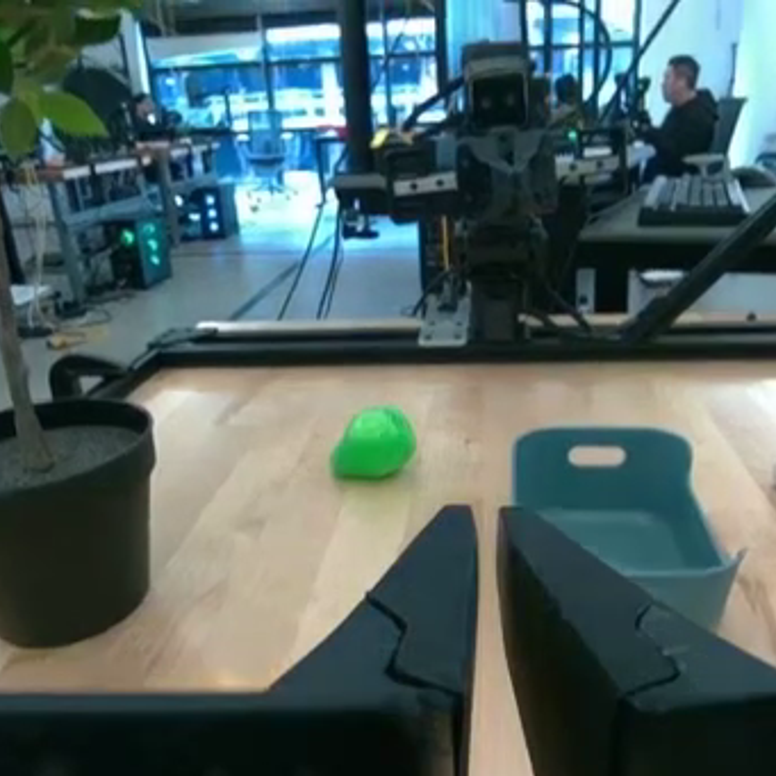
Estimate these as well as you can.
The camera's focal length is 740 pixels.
<question>What's the sideways direction that gets the gripper in line with the tupperware?</question>
<answer>Right.</answer>
<question>To narrow the gripper's gap from the ball, is a move to the left or to the right needed?</question>
<answer>Left.</answer>
